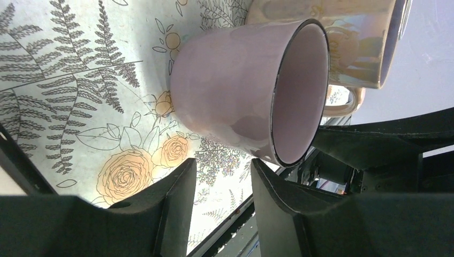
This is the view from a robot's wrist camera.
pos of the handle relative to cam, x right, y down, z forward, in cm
[11.5, -2.1, 23.9]

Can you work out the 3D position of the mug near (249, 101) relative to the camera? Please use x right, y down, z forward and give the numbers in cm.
[1.1, -1.4, 11.5]

